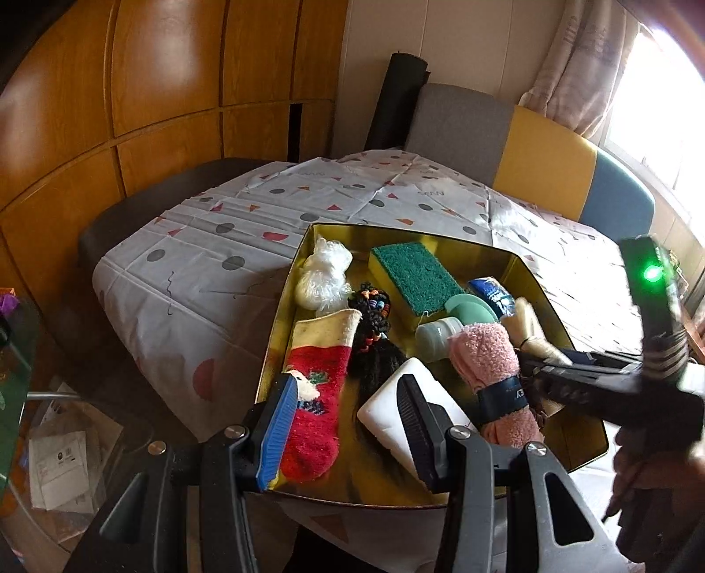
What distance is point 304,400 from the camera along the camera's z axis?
164 mm

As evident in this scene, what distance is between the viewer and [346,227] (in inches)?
12.08

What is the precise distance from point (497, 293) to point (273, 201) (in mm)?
392

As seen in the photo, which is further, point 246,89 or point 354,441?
point 246,89

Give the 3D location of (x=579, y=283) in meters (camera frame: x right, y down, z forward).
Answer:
(0.475, -0.049, 0.401)

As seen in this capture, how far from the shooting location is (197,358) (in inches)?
8.46

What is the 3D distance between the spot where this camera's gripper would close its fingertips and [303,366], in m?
0.071

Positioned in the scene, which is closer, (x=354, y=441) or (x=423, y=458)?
(x=423, y=458)

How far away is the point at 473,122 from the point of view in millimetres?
763

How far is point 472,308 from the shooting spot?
23.4cm

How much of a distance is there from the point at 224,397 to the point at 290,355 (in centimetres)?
6.6

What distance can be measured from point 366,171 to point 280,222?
35.9 cm

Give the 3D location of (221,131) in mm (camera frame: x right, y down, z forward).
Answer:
(-426, -599, 706)

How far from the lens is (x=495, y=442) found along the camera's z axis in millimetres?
156

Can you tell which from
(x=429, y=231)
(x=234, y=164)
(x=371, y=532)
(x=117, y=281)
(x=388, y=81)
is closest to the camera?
(x=371, y=532)

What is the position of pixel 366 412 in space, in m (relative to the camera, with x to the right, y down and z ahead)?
(0.011, 0.061, 0.148)

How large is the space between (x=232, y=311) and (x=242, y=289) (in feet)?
0.113

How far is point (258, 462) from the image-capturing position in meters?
0.066

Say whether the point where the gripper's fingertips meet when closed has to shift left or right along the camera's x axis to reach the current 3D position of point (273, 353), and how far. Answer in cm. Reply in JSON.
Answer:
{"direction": "left", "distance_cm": 5.1}

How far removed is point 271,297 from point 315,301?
63mm

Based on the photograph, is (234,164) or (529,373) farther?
(234,164)

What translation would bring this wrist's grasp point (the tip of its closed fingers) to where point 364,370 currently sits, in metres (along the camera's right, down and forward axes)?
(0.014, 0.014, 0.078)

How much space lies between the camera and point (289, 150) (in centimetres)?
107.7

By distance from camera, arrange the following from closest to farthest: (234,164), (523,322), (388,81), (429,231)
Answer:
(523,322)
(429,231)
(234,164)
(388,81)

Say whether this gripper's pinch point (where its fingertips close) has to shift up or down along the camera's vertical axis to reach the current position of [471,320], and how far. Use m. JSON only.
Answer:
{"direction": "up", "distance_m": 0.023}

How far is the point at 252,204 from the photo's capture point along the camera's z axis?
43.9 cm

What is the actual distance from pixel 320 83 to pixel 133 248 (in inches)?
47.63
